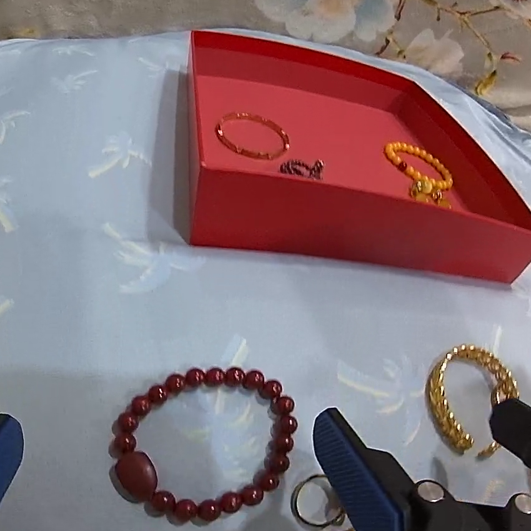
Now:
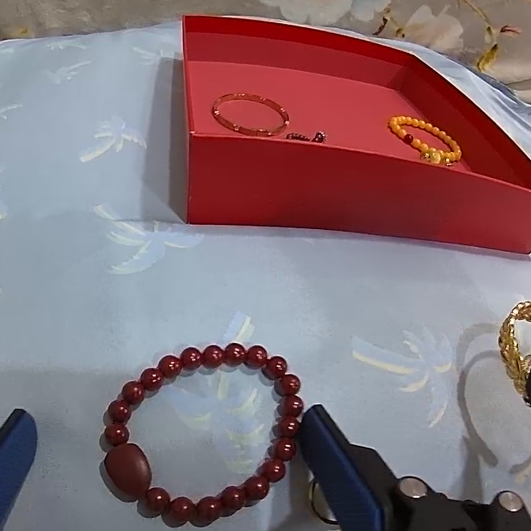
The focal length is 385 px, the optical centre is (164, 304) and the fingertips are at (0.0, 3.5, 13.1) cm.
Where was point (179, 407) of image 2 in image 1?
[180, 420]
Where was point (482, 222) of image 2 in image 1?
[468, 254]
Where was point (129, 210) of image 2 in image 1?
[135, 230]
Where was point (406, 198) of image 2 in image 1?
[396, 232]
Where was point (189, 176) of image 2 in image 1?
[195, 201]
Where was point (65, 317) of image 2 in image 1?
[76, 332]
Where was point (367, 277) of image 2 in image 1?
[355, 305]
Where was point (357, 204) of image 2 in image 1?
[350, 236]
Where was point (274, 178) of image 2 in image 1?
[275, 209]
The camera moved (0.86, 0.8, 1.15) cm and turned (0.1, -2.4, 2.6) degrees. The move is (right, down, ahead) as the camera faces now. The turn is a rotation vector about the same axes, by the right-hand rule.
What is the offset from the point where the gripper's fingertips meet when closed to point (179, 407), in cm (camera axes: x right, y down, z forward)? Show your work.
Same point in image 1: (180, 420)
Lens distortion: small
Without the rotation = (180, 420) rotated by (-0.1, 2.4, -2.6) degrees = (201, 420)
Shift in x = 201 - 179 = 22 px
Pixels from centre = 201 - 164 = 37 px
Depth = (focal length * move right - pixels from centre * move ahead) / shift = (385 * 0.86 - 37 * 1.15) / 22 = (331.1 - 42.55) / 22 = 288.55 / 22 = 13.1 cm
Right of the camera = (x - centre x) * depth / focal length = (179 - 164) * 13.1 / 385 = 0.5 cm
Down from the camera = (y - centre y) * depth / focal length = (407 - 304) * 13.1 / 385 = 3.5 cm
From the fingertips = (right, down, depth) - fingertips = (0.5, 3.5, 13.1) - (0.0, 3.5, 13.1) = (0.5, 0.0, 0.0) cm
Between the fingers? yes
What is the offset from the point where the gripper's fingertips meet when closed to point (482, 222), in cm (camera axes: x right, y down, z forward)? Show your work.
Same point in image 1: (468, 254)
Lens distortion: too large to triangulate
Depth by eye ~ 15.3 cm
Right of the camera ~ 17.3 cm
Down from the camera ~ -4.5 cm
From the fingertips = (right, down, depth) - fingertips = (17.3, -4.5, 15.3) - (0.0, 3.5, 13.1) = (17.3, -8.0, 2.2) cm
Between the fingers? no
